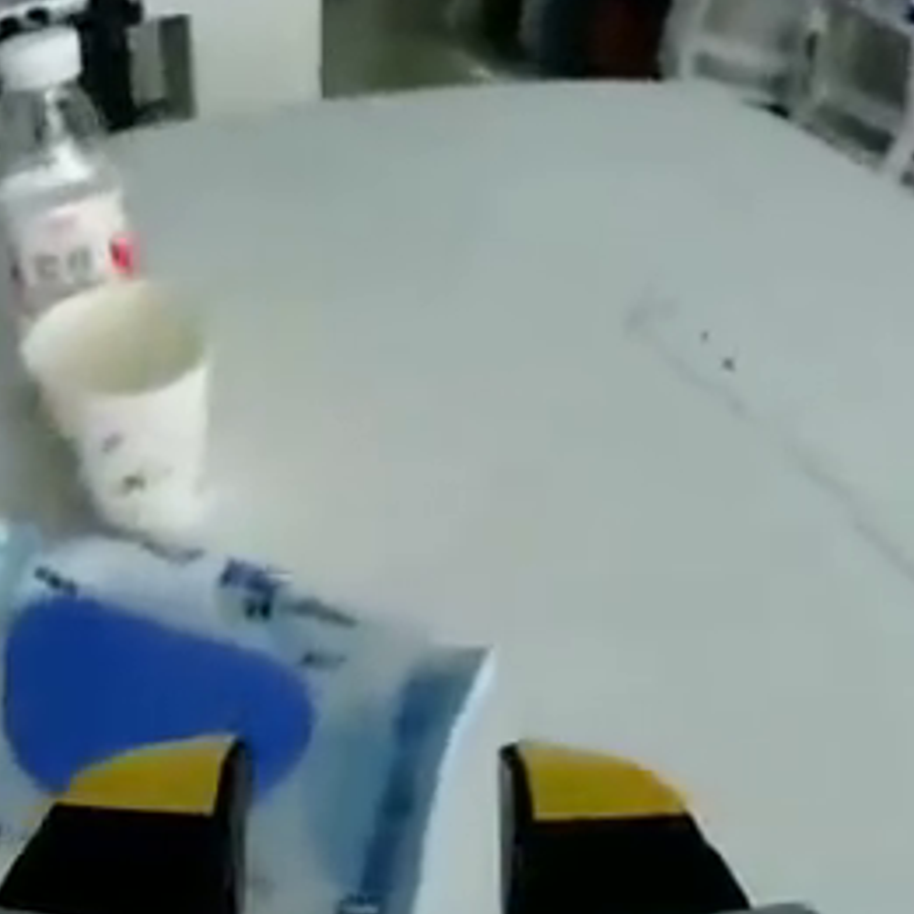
How much length does the paper cup near (117, 355) have?
(1) 5 cm
(2) 10 cm

2

Can you tell how far the paper cup near (117, 355) is from the camera?
(1) 16 cm
(2) 29 cm

2

